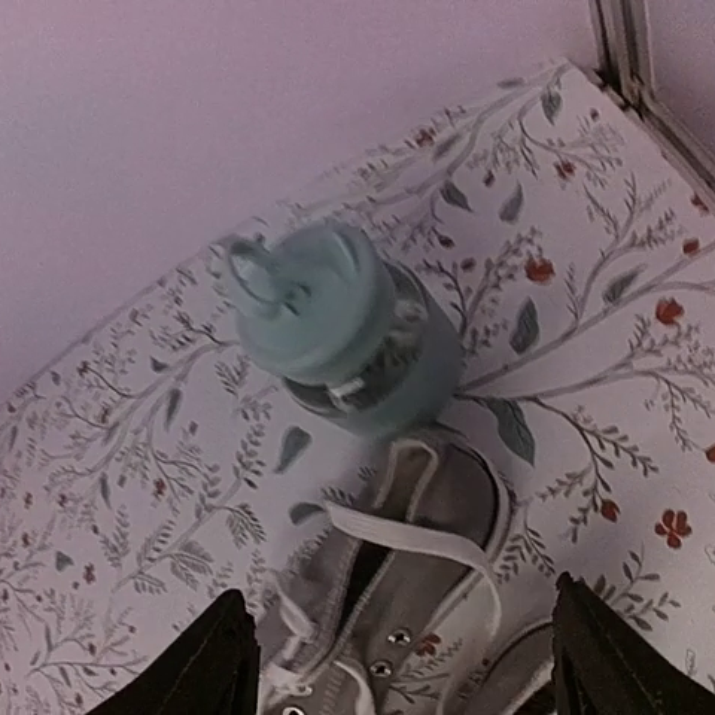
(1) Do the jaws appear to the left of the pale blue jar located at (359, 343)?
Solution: no
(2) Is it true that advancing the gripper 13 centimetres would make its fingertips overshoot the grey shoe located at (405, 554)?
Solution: yes
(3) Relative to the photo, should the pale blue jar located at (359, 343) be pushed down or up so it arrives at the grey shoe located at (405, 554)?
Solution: down
